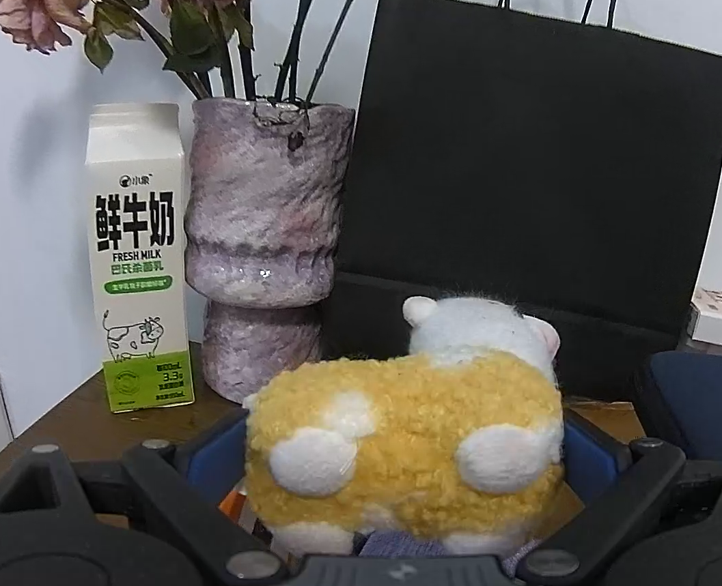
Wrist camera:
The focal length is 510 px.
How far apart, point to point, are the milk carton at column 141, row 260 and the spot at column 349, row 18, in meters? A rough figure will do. Just about 0.27 meters.
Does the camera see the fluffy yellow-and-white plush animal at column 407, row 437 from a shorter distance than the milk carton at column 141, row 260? Yes.
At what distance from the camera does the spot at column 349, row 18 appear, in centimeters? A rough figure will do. Approximately 40 centimeters.
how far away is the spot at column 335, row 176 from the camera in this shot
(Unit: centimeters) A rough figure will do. It's 36 centimeters away.
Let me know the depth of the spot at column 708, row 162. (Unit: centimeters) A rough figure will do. 27 centimeters or so.
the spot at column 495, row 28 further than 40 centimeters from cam No.
